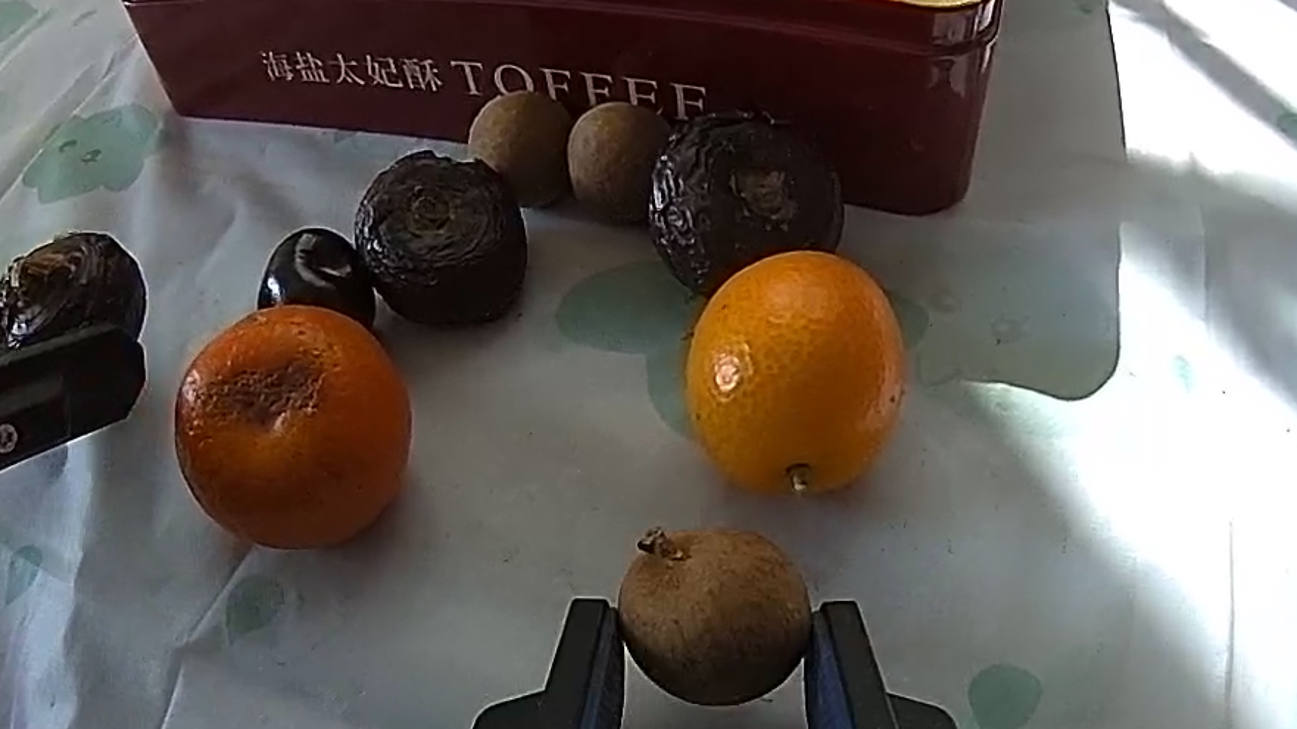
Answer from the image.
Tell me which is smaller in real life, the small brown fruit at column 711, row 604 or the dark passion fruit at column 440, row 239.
the small brown fruit
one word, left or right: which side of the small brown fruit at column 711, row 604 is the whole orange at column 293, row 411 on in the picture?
left
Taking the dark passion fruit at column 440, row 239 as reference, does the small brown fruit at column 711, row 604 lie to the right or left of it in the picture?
right
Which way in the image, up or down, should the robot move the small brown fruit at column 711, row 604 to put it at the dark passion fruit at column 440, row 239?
up
